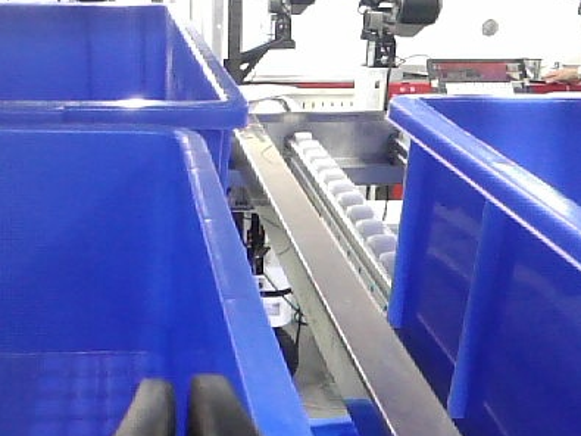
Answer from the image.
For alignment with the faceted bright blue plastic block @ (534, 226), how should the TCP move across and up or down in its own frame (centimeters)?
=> 15.8 cm right, then 3.9 cm down
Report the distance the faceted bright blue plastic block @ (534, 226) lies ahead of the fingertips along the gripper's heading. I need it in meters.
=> 0.199 m
